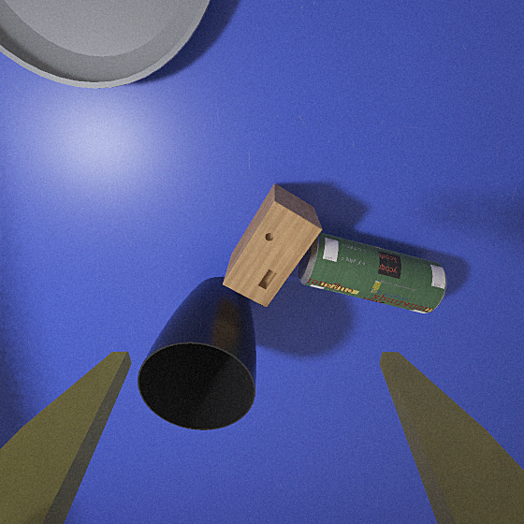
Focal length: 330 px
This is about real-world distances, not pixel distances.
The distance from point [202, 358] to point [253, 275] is 5 inches.
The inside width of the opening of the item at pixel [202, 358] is 4 inches.
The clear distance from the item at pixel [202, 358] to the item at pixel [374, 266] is 2 inches.
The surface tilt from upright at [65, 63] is 58°.
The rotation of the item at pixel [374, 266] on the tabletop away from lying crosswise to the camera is 14°.
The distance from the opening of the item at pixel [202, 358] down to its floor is 5 inches.
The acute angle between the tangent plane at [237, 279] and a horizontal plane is 0°.
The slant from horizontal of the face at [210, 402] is 87°.
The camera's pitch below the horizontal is 65°.
